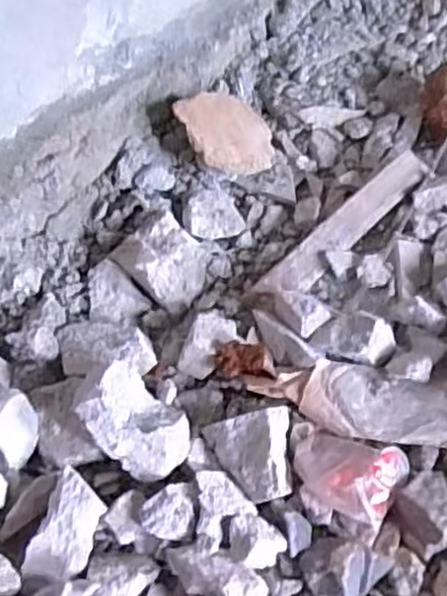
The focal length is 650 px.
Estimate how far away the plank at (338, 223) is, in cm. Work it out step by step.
Edge pixels: (276, 291), (419, 159)
Real size ≈ 22.0 cm
Size in pixels = √((419 − 276)² + (291 − 159)²) = 195 px
Distance from the camera = focal length × real size ÷ size in pixels = 650 × 22.0 ÷ 195 = 73.3 cm
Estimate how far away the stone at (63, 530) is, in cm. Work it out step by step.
Edge pixels: (76, 471), (27, 579)
Real size ≈ 9.4 cm
Size in pixels = √((76 − 27)² + (579 − 471)²) = 119 px
Distance from the camera = focal length × real size ÷ size in pixels = 650 × 9.4 ÷ 119 = 51.3 cm
